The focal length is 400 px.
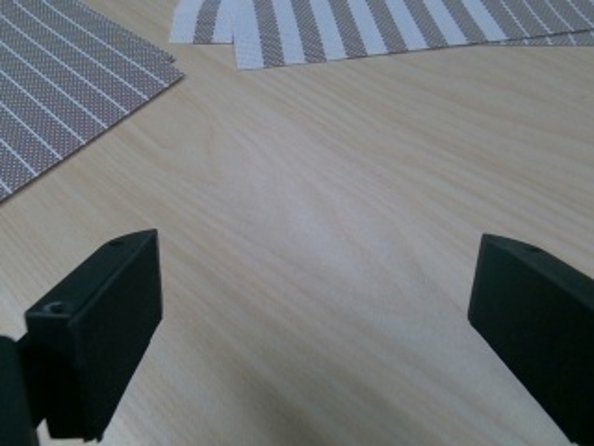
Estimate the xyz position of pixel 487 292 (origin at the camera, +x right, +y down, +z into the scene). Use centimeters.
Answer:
(4.3, 1.6, 9.4)

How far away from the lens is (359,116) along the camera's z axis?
19.8 centimetres

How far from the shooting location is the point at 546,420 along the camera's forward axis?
0.133 meters

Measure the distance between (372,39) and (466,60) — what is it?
2.03 inches

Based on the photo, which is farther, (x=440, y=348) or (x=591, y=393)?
(x=440, y=348)

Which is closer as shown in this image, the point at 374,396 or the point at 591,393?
the point at 591,393

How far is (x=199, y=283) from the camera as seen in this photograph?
153 mm

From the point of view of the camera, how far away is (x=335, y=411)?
133 millimetres

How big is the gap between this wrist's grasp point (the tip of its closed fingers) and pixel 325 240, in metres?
0.051

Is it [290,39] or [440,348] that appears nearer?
[440,348]

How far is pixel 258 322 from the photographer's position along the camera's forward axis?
0.147 meters

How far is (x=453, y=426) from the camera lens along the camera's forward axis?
0.132 m

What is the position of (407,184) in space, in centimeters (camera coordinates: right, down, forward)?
(4.7, -1.6, 17.7)

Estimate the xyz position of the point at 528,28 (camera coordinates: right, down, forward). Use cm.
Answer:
(13.0, -11.0, 23.4)

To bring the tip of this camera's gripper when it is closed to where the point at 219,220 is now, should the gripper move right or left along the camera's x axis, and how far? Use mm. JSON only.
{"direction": "left", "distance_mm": 35}

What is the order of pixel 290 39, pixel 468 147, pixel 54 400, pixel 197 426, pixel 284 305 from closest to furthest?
pixel 54 400
pixel 197 426
pixel 284 305
pixel 468 147
pixel 290 39

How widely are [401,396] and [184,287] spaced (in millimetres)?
86

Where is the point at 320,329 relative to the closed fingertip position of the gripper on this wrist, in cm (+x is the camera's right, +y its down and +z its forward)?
(0.5, 3.2, 3.3)

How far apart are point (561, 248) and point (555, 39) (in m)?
0.134

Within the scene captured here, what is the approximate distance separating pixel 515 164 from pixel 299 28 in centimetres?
13.7

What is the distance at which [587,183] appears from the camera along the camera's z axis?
180 millimetres

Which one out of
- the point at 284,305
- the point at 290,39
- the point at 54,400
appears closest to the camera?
the point at 54,400

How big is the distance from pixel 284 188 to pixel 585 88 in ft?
0.534

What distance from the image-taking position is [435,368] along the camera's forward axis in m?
0.140

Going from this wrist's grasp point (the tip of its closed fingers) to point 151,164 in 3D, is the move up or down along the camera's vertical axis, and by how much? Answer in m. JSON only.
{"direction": "up", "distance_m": 0.033}

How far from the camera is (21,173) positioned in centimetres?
17.5

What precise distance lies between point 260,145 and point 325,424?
0.390ft
